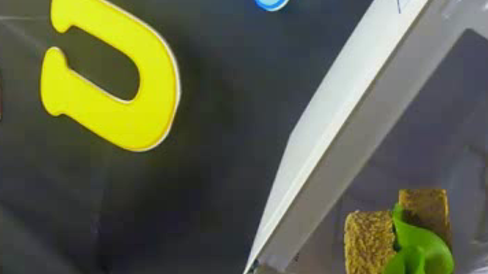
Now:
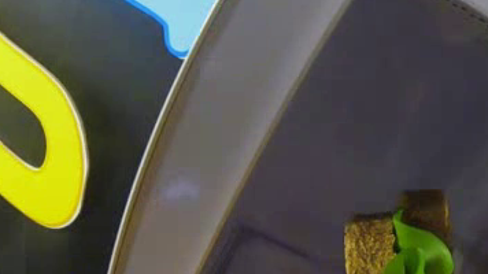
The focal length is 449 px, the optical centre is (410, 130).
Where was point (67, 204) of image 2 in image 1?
[157, 129]
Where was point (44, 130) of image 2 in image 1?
[138, 69]
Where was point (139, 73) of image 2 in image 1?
[231, 20]
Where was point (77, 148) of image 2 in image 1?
[171, 82]
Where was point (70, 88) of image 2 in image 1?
[165, 33]
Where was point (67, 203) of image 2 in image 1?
[157, 128]
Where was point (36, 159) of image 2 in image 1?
[127, 94]
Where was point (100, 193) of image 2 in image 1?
[186, 117]
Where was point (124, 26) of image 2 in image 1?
out of view
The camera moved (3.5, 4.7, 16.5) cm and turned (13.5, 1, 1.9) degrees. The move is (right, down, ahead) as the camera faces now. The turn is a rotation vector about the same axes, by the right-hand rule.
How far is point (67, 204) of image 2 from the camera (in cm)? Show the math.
In image 1: (157, 129)
Lens distortion: too large to triangulate
Depth by eye ≈ 46.4 cm
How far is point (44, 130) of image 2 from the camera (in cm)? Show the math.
In image 1: (138, 69)
Lens distortion: too large to triangulate
Depth by eye ≈ 43.6 cm
